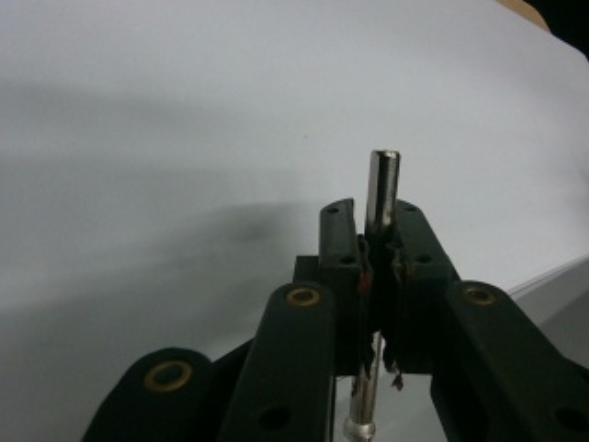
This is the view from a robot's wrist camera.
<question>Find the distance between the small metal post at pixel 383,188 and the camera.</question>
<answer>Its depth is about 3.3 inches.</answer>
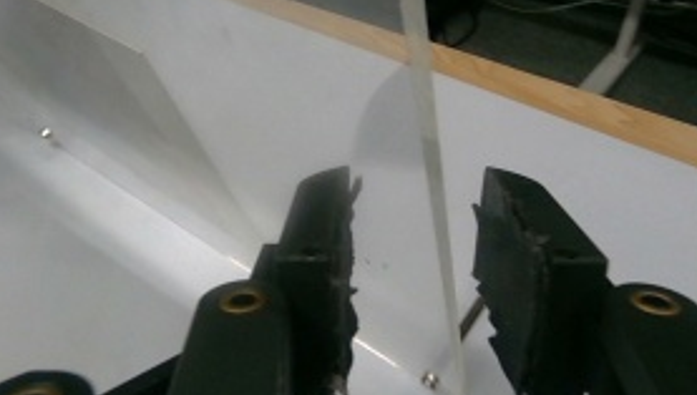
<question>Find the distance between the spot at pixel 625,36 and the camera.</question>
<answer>Its depth is about 62.8 inches.</answer>
